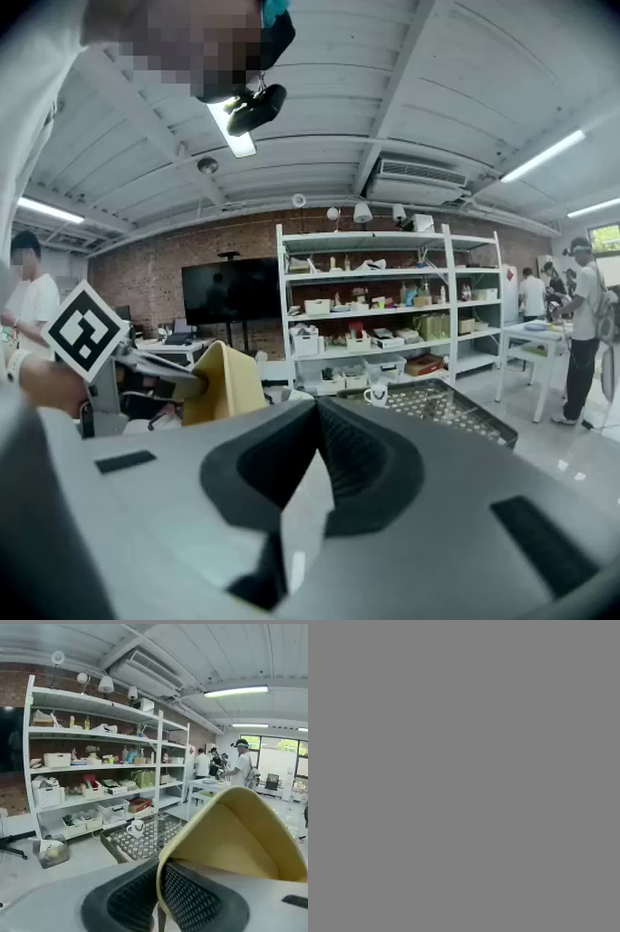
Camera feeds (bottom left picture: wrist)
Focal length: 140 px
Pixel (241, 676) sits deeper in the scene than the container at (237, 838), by 1.95 m.
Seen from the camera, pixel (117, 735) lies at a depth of 1.82 m.
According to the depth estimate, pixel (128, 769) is 2.47 m from the camera.
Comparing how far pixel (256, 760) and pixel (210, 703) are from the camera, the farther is pixel (256, 760).
